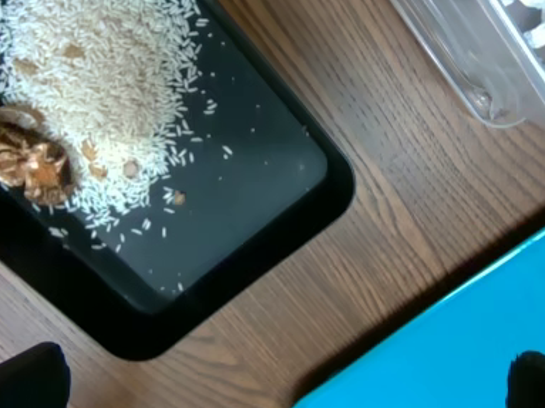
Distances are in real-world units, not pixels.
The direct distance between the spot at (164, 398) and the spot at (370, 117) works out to 26 centimeters.
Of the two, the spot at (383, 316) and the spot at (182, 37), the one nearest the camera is the spot at (182, 37).
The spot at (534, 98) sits 24 centimeters from the camera.
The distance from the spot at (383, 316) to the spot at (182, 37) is 23 centimeters.
